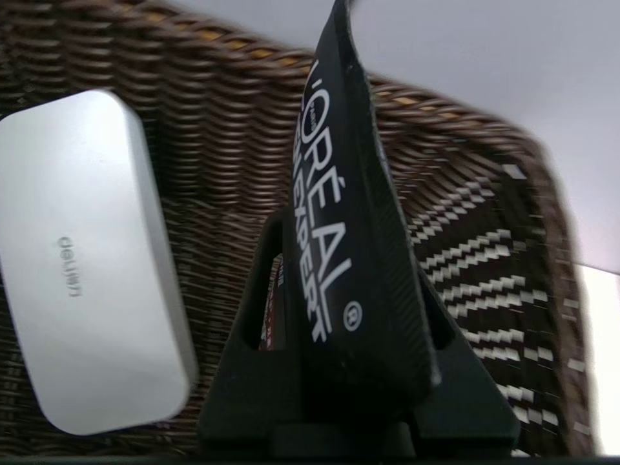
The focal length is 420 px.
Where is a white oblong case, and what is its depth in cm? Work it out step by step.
Location: (81, 258)
Edges: (49, 102), (124, 428)
Apparent size = √((124 − 49)² + (428 − 102)²) = 335 px
Actual size ≈ 12.9 cm
Depth = focal length × actual size / apparent size = 420 × 12.9 / 335 = 16.2 cm
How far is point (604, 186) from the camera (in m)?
0.225
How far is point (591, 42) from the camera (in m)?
0.149
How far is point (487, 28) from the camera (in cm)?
15.0
